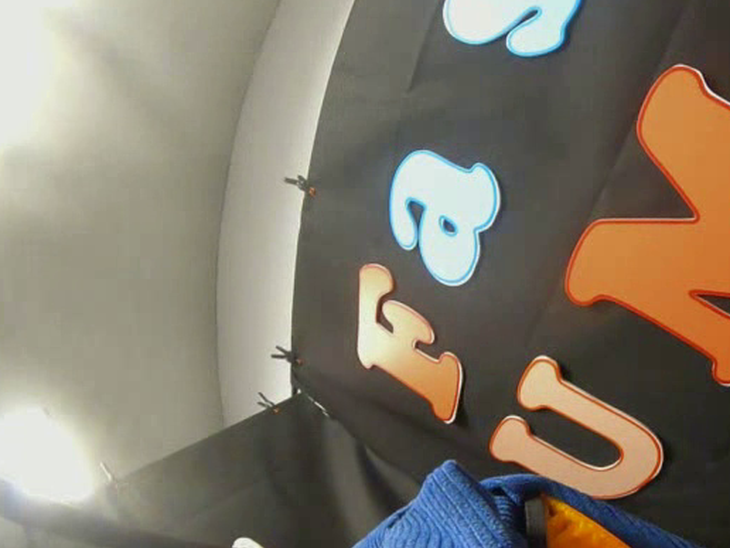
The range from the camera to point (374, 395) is 992 millimeters.
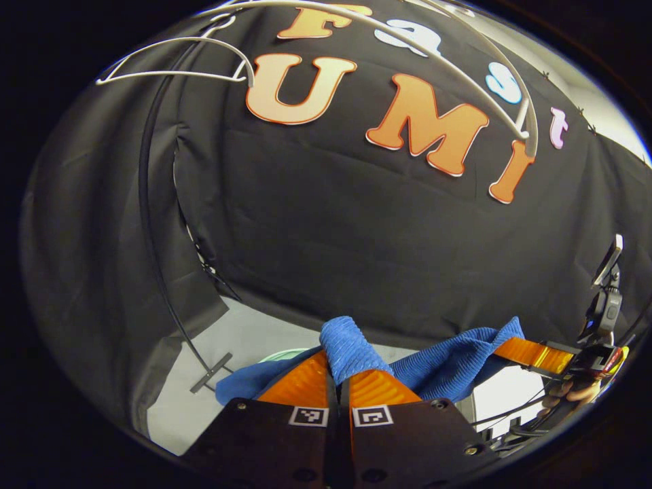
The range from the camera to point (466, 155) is 515 millimeters.
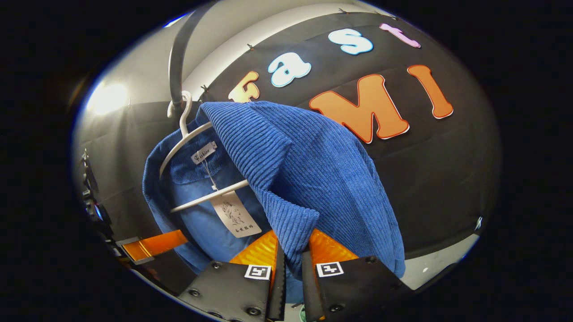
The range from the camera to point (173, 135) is 171 millimeters.
